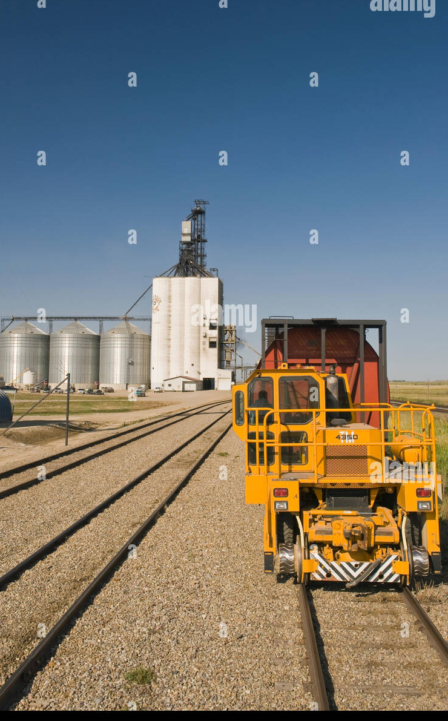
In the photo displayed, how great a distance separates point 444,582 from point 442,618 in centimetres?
127

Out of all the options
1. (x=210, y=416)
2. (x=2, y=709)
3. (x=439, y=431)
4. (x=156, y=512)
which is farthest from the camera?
(x=210, y=416)

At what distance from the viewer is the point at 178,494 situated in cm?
1288

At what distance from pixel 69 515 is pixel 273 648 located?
21.9 ft

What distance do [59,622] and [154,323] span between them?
68.6 metres

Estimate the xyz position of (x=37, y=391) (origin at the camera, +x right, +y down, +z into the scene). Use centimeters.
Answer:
(-2749, 464, 7537)

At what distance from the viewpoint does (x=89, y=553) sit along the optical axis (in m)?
8.72

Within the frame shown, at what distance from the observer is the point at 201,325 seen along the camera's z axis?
7288cm

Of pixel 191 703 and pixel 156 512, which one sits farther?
pixel 156 512

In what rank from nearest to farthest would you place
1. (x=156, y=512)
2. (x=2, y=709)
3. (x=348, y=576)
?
(x=2, y=709), (x=348, y=576), (x=156, y=512)

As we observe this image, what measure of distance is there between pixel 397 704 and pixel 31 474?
13.1 meters

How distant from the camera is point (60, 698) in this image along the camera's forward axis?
4751 millimetres

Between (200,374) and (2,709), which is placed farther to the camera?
(200,374)

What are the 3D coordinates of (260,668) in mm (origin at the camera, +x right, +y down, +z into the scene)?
(363, 3058, 5168)

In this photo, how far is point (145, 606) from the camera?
6.63 m

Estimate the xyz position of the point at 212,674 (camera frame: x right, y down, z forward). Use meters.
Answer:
(-0.11, 3.07, 5.10)

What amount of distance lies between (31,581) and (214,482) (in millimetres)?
7229

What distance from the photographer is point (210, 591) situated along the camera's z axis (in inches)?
279

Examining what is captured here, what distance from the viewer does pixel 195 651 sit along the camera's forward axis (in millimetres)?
5541

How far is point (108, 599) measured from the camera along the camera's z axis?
689cm

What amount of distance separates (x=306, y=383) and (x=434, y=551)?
2763 millimetres

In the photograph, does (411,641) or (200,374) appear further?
(200,374)

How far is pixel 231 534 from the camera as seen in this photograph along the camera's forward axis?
958cm
